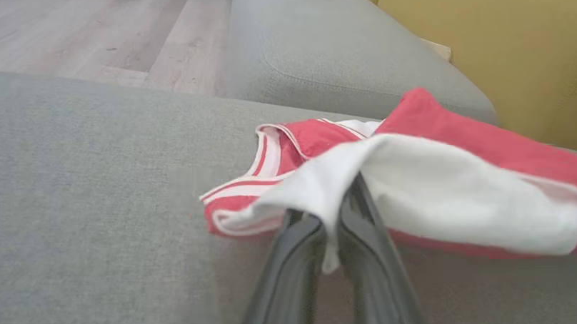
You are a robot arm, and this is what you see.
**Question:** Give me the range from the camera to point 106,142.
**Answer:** Approximately 29.2 centimetres.

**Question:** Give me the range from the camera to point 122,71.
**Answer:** Approximately 116.0 centimetres.

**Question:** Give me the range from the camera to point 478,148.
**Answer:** Approximately 32.8 centimetres.

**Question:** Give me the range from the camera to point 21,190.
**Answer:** Approximately 23.7 centimetres.

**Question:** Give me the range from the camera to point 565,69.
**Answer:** Approximately 62.7 centimetres.

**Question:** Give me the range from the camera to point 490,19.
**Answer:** Approximately 83.4 centimetres.

